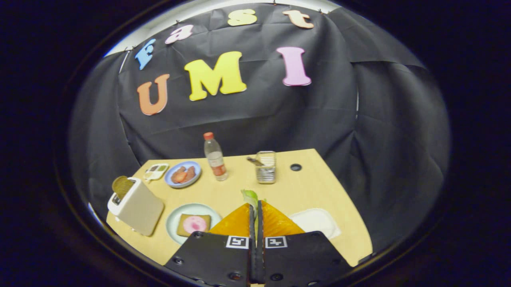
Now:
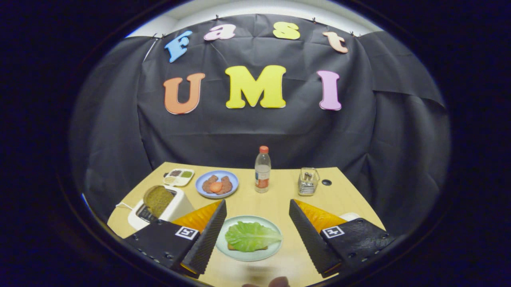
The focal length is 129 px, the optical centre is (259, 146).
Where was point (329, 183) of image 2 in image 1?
[300, 168]
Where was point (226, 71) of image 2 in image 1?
[185, 67]
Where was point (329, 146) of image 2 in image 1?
[305, 127]
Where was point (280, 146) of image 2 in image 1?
[247, 130]
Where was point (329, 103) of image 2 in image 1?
[295, 79]
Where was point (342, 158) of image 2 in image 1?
[324, 138]
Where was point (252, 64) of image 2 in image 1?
[208, 56]
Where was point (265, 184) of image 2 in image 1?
[220, 172]
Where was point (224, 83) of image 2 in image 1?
[185, 78]
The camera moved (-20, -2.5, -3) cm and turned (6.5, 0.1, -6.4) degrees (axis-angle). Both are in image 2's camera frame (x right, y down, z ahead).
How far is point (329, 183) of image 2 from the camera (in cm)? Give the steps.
Match in image 1: (300, 168)
Lens distortion: too large to triangulate
Estimated depth ≈ 56.8 cm
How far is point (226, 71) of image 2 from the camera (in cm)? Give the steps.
Match in image 1: (185, 67)
Lens distortion: too large to triangulate
Estimated depth ≈ 65.8 cm
